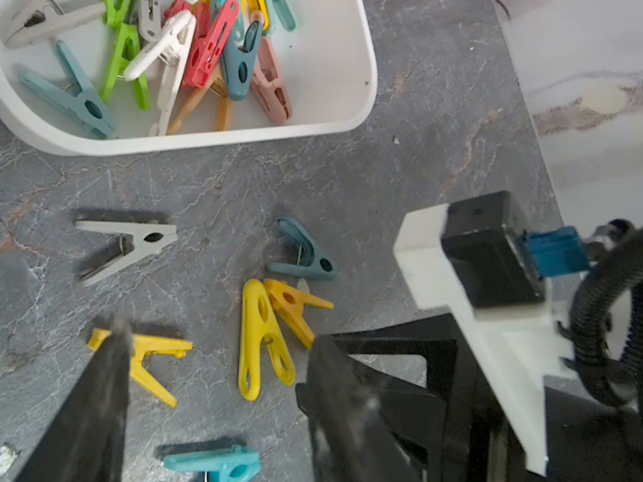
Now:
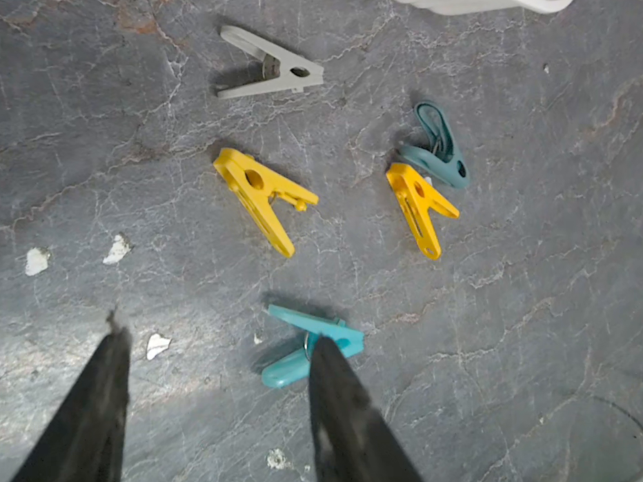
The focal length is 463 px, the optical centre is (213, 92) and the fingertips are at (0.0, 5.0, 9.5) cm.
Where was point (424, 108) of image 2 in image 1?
[281, 222]
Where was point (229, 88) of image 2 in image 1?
[92, 272]
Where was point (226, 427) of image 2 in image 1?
out of view
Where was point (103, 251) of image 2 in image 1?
out of view
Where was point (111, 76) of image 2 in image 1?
out of view
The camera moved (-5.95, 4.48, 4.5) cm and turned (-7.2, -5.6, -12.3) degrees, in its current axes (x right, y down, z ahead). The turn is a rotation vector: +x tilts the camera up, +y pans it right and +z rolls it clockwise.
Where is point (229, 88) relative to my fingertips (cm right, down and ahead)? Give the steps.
Match in image 1: (92, 272)
Lens distortion: small
Without the rotation = (92, 272) rotated by (7.2, 5.6, 12.3) degrees = (115, 182)
Parallax in x = 115 - 229 = -114 px
Pixels from centre = 115 - 213 = -98 px
Depth = (focal length * move right - pixels from centre * move ahead) / parallax = (463 * (-5.95) - (-98) * 4.5) / (-114) = (-2754.85 - (-441)) / (-114) = -2313.85 / (-114) = 20.3 cm
Right of the camera = (x - centre x) * depth / focal length = (229 - 213) * 20.3 / 463 = 0.7 cm
Down from the camera = (y - centre y) * depth / focal length = (88 - 92) * 20.3 / 463 = -0.2 cm
From the fingertips = (right, down, depth) - fingertips = (0.7, -0.2, 20.3) - (0.0, 5.0, 9.5) = (0.7, -5.2, 10.8) cm
Would closing now pinch that exact spot? no
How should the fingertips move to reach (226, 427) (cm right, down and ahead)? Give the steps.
Match in image 1: out of view, so can't triangulate
Estimated depth ≈ 19.8 cm
Right of the camera ≈ 0.5 cm
Down from the camera ≈ 13.5 cm
From the fingertips = (right, down, depth) - fingertips = (0.5, 13.5, 19.8) - (0.0, 5.0, 9.5) = (0.5, 8.5, 10.3) cm
Would closing now pinch that exact spot? no
